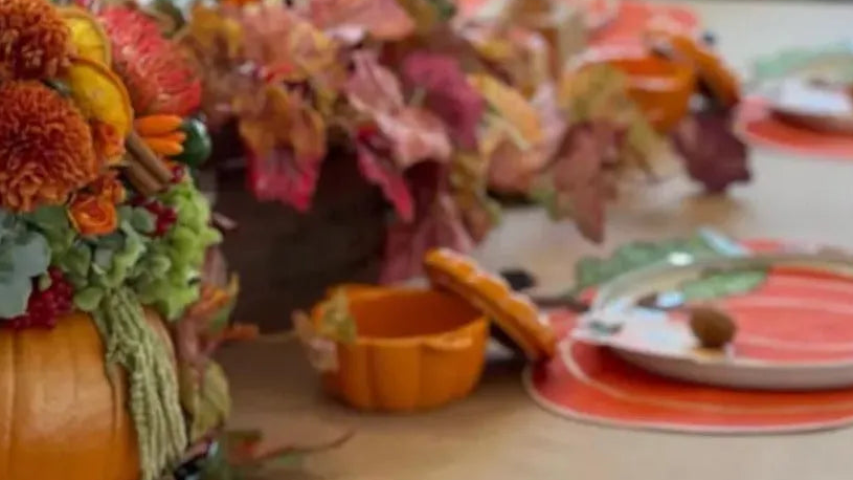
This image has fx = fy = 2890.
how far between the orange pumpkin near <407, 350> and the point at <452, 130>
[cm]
24
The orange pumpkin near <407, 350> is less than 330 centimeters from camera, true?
Yes.
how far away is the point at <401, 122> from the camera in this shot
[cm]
212
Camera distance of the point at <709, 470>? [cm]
191
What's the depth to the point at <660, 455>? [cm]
194
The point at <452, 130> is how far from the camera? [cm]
218
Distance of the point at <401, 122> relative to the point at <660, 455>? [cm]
35
